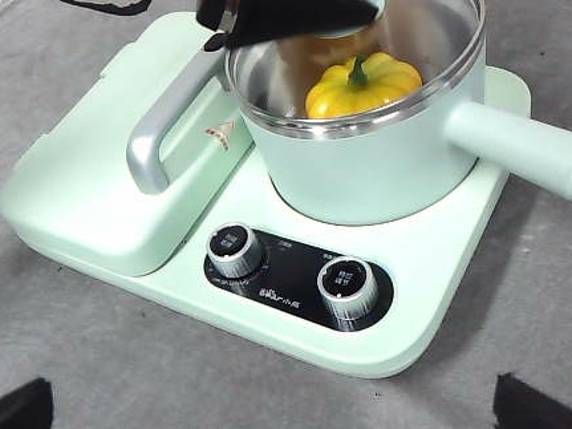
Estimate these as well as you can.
<question>depth of the steamer near 368,175
Round it. Say it as you would aloud.</question>
<answer>thirty-five centimetres</answer>
<question>Taking depth into account, what's the distance between pixel 386,314 and the yellow pumpkin near 364,85? Round it. Say it as you would aloud.</question>
<answer>fifteen centimetres</answer>
<question>What is the distance between the camera and pixel 53,348? Round it. Say it as you would aloud.</question>
<answer>forty-seven centimetres</answer>
<question>Distance, the steamer near 368,175 to pixel 0,292? Round it. Say it as you would aloud.</question>
<answer>thirty-six centimetres</answer>
